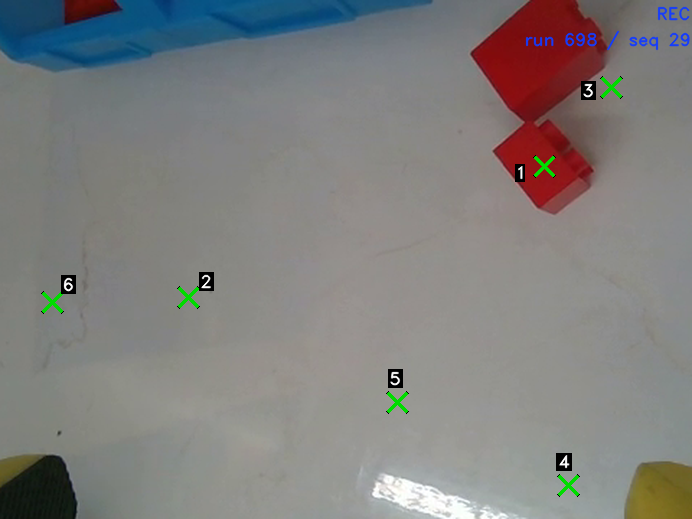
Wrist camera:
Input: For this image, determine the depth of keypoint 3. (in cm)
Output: The camera is 24.3 cm from keypoint 3.
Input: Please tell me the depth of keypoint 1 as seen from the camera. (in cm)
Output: I'd say 22.8 cm.
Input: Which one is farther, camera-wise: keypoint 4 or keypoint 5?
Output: Keypoint 5 is further away.
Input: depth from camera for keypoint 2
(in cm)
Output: Roughly 37.8 cm from the viewpoint.
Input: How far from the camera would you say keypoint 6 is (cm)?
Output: I'd estimate 46.4 cm.
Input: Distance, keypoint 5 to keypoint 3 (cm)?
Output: It's about 17.9 cm.
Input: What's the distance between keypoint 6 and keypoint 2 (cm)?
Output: Looks like 16.3 cm.
